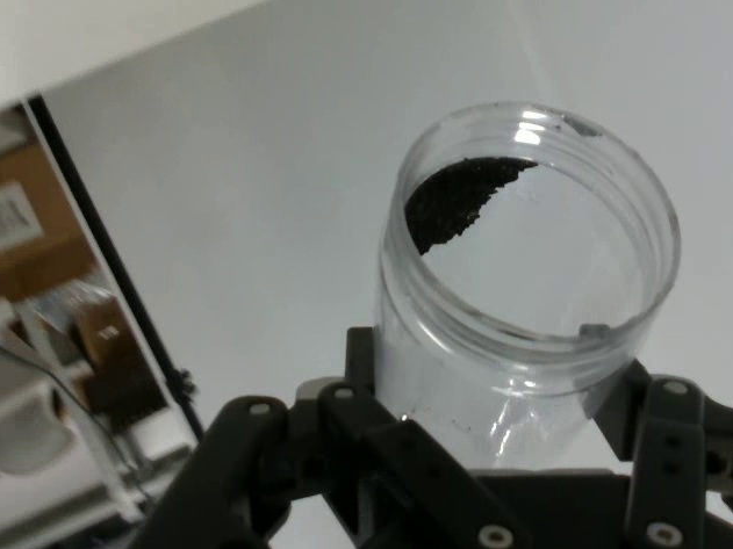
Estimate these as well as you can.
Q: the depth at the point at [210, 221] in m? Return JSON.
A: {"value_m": 0.962}
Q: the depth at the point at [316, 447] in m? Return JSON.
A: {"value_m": 0.141}
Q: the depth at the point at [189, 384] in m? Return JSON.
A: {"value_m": 0.932}
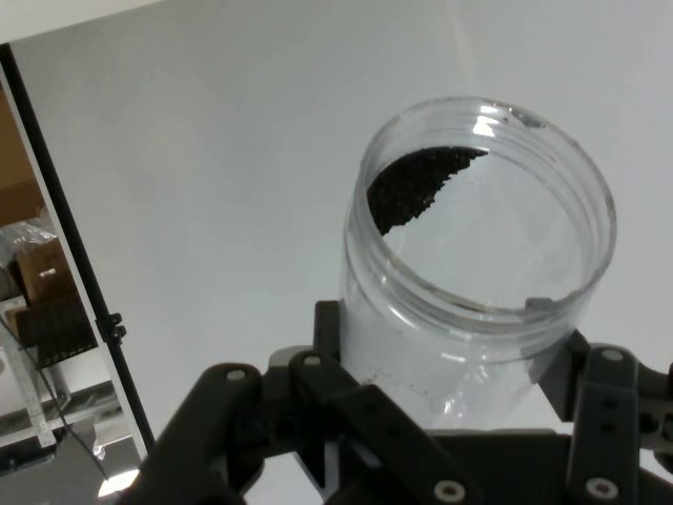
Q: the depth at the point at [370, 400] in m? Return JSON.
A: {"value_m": 0.116}
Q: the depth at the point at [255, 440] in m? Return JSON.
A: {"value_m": 0.139}
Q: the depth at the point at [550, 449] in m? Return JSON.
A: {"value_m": 0.113}
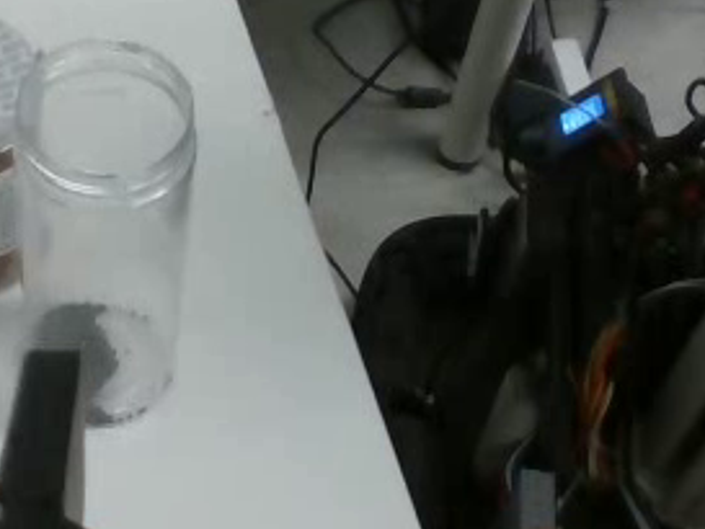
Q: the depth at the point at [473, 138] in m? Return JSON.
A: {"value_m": 1.401}
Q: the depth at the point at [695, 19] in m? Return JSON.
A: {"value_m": 1.603}
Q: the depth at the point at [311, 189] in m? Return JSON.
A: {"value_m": 1.398}
